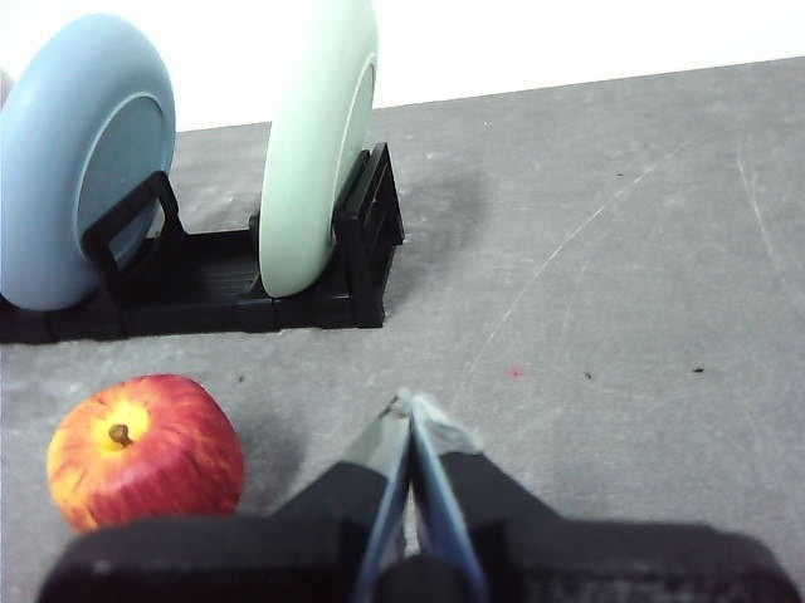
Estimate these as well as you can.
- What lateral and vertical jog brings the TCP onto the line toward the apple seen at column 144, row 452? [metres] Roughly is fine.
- left by 0.10m, then down by 0.06m
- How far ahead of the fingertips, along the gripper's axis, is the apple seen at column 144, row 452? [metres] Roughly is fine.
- 0.06m
